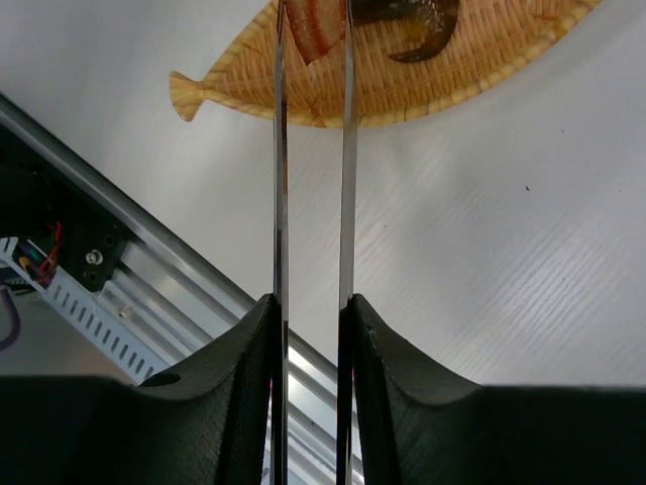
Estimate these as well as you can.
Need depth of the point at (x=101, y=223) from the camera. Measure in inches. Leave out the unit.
12.9
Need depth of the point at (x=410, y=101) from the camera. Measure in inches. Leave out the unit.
9.4
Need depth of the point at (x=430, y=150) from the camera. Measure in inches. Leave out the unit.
9.9
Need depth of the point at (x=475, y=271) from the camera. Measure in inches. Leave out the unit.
10.0
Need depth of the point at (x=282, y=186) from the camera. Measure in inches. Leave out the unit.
11.2
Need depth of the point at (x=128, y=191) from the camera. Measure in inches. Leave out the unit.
12.9
